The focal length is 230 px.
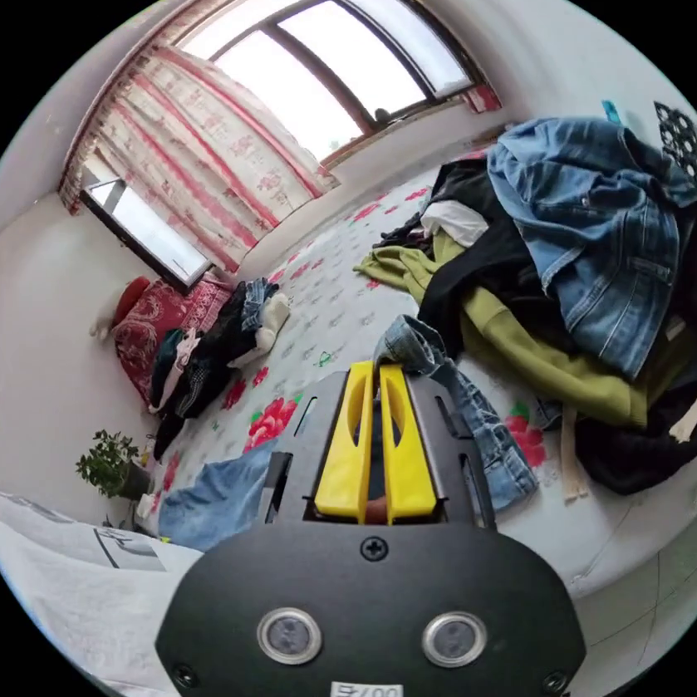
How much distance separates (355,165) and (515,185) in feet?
4.651

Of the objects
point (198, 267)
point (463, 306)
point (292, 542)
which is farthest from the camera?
point (198, 267)

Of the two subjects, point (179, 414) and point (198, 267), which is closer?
point (179, 414)

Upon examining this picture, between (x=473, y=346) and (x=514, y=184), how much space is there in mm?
259

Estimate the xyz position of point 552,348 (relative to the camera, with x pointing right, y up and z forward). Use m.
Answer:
(0.226, 0.005, 0.199)

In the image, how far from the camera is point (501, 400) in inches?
9.46

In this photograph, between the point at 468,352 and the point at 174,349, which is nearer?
the point at 468,352

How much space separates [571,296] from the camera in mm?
170

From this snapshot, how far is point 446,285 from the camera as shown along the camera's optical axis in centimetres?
31.3

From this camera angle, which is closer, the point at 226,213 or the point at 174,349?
the point at 174,349

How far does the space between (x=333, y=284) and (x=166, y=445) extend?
117.4 cm

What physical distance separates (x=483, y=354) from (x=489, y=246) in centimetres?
18.2

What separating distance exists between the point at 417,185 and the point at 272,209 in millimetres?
948

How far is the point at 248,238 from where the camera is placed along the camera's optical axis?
153.3cm

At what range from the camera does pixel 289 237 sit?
1.583 metres

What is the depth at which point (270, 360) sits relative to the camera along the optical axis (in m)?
0.713

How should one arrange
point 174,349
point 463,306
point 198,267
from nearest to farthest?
point 463,306
point 174,349
point 198,267

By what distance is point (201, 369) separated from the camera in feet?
2.558

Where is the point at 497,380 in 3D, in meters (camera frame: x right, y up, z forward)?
(0.190, -0.038, 0.259)

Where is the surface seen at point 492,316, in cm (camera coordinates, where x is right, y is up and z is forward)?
(16.0, 3.9, 23.0)

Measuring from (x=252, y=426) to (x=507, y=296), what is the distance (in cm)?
59.1

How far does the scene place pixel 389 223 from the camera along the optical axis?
34.04 inches

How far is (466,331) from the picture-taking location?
0.291m
